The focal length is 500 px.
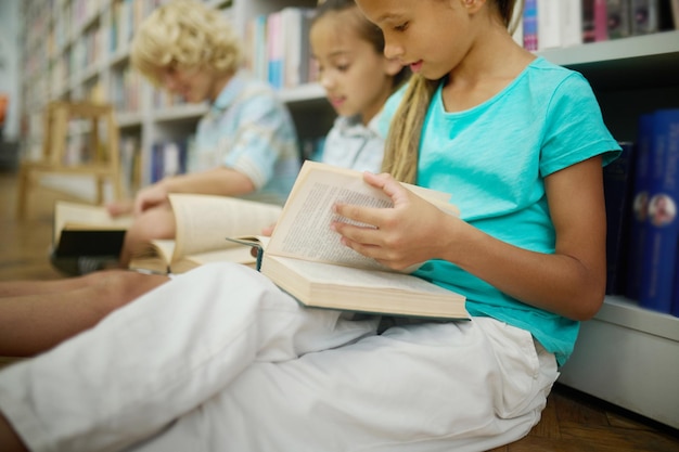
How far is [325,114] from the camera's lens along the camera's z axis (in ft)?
5.60

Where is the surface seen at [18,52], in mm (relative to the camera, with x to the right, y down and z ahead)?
(-4495, -2434, 6957)

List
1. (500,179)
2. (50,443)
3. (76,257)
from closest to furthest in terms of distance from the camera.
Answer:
(50,443), (500,179), (76,257)

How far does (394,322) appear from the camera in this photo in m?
0.59

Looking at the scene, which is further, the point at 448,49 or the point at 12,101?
the point at 12,101

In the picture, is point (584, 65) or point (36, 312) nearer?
point (36, 312)

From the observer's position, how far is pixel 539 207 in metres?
0.61

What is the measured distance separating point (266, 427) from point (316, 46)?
838mm

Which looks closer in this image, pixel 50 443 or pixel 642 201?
pixel 50 443

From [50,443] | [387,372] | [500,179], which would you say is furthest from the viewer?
[500,179]

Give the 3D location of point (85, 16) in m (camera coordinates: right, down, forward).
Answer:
(-1.85, -1.52, 3.61)

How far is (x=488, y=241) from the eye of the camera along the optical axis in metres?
0.53

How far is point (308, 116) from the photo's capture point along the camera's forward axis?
5.66 ft

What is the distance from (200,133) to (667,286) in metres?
1.32

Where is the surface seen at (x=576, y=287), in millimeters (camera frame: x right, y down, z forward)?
(259, 68, 542)

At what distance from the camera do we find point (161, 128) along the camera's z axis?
234 cm

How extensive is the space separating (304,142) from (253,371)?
119 cm

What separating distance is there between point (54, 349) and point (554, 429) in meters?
0.57

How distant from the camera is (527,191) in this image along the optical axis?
59cm

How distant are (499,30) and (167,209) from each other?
0.76 meters

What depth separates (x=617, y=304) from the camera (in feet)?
2.23

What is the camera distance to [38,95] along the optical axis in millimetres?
5883

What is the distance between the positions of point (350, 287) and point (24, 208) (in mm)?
2752
